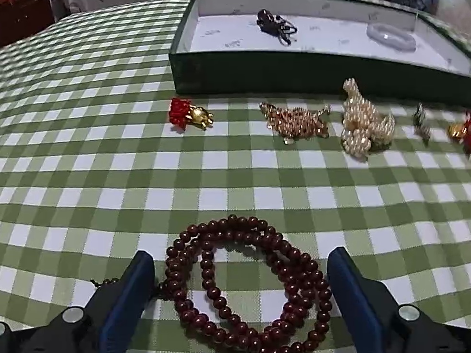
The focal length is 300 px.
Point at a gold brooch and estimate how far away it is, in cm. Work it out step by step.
Location: (295, 122)
Opposite edges: (267, 122), (329, 126)
Size in pixels = √((329 - 267)² + (126 - 122)²) = 62 px
Physical size ≈ 4.2 cm
Distance = focal length · physical size / size in pixels = 300 · 4.2 / 62 = 20.3 cm
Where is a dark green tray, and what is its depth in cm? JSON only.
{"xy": [334, 76], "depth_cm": 20.8}
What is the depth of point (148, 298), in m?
0.107
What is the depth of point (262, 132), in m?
0.189
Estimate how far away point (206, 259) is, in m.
0.129
